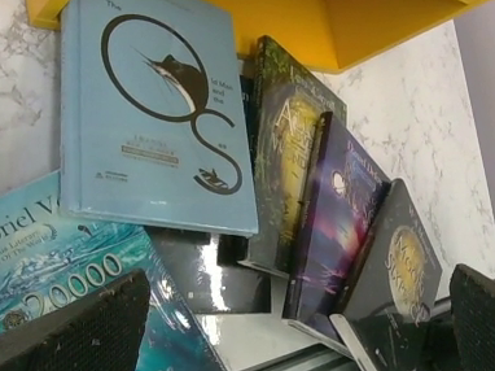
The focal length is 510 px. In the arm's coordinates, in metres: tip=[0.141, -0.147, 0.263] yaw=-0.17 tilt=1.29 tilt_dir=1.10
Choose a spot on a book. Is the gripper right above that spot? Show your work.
Book: pixel (156, 145)
Where the gripper would land: (23, 326)
Offset right in the image ≈ 0.054 m
Offset up in the image ≈ 0.124 m
Image right, in the arm's axes = (cos(yaw), sin(yaw)) = (cos(-0.17), sin(-0.17)) = (0.986, -0.169)
Image up, in the arm's axes = (-sin(yaw), cos(yaw)) = (0.169, 0.986)
Move = offset right × image right + offset up × image up = 0.054 × (0.986, -0.169) + 0.124 × (0.169, 0.986) = (0.074, 0.113) m
Goal = tip + move = (0.141, -0.147) + (0.074, 0.113) = (0.215, -0.034) m
Distance to move = √(0.074² + 0.113²) = 0.135 m
Lined up (within 0.02 m)? 0.135 ≥ 0.02, so no
